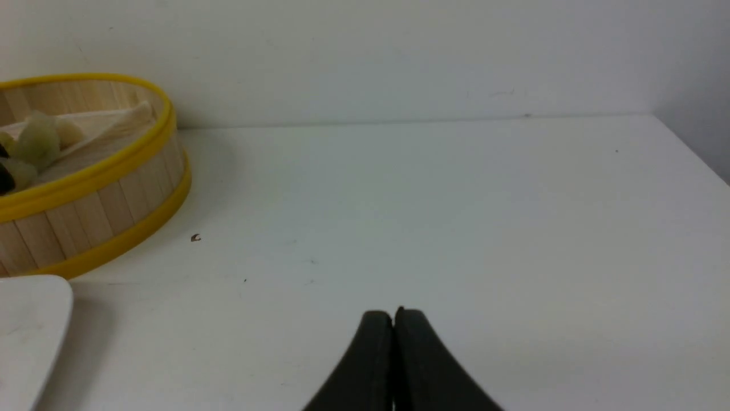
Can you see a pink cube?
No.
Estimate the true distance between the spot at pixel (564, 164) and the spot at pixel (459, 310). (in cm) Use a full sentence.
A straight line from the spot at pixel (564, 164) to the spot at pixel (459, 310) would be 22.6 centimeters long.
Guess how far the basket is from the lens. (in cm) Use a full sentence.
The basket appears at a camera distance of 36.3 centimeters.
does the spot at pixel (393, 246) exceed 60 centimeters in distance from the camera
No.
